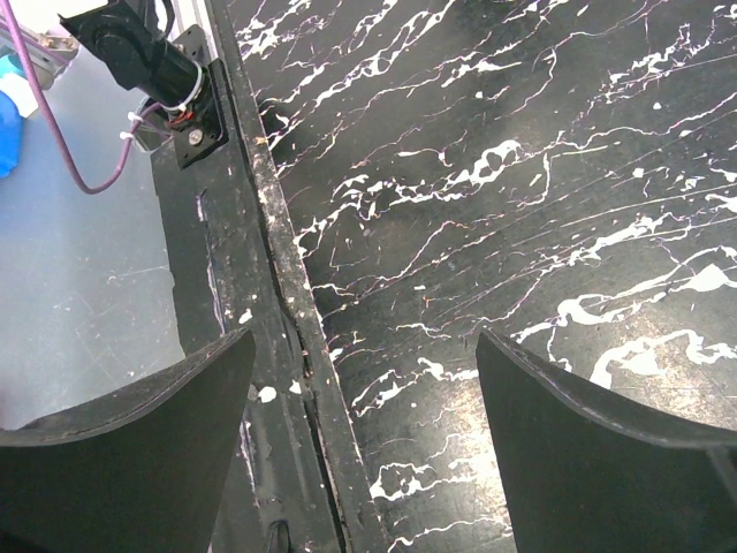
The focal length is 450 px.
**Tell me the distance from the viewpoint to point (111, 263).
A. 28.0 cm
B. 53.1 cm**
B

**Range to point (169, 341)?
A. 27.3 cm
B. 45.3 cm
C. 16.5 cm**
B

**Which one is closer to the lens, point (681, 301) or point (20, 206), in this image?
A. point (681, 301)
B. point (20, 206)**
A

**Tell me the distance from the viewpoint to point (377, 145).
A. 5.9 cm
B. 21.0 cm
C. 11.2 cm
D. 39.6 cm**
D

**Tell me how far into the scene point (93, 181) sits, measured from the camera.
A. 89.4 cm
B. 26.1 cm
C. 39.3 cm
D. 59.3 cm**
D

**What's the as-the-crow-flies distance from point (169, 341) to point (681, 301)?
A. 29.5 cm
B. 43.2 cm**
B

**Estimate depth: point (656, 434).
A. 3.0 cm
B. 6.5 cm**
B

